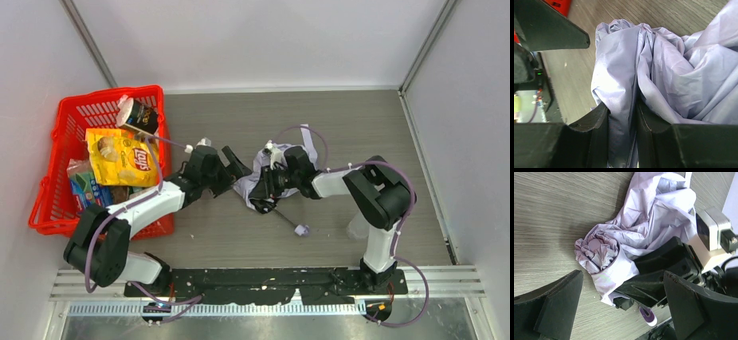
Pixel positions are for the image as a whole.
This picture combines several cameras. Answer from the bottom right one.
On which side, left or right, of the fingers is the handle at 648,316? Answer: Right.
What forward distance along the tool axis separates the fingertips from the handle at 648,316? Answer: ~2.0 cm.
